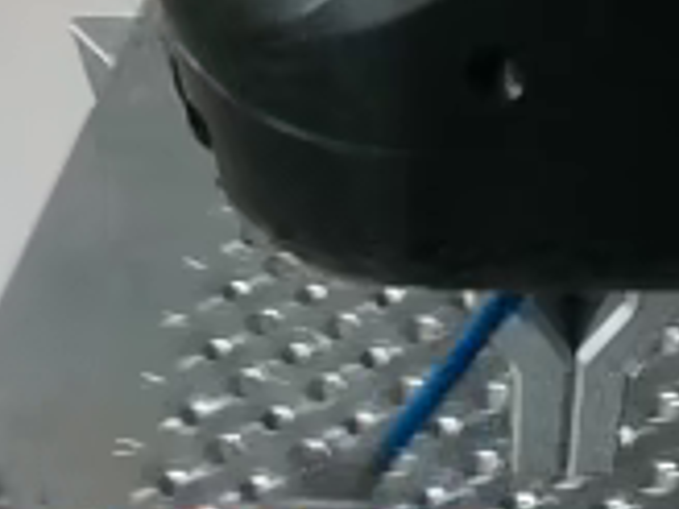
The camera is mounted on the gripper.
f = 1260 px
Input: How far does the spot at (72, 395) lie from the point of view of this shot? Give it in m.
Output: Estimated at 0.314 metres.
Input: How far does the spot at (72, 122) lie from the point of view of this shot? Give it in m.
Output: 0.408 metres from the camera.
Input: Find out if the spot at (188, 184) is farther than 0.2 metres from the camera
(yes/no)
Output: Yes.
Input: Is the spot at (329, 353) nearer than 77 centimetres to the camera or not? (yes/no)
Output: Yes.
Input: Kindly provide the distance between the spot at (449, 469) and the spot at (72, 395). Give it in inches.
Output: Approximately 3.8 inches.
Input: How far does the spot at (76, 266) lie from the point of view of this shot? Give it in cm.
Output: The camera is 34.5 centimetres from the spot at (76, 266).
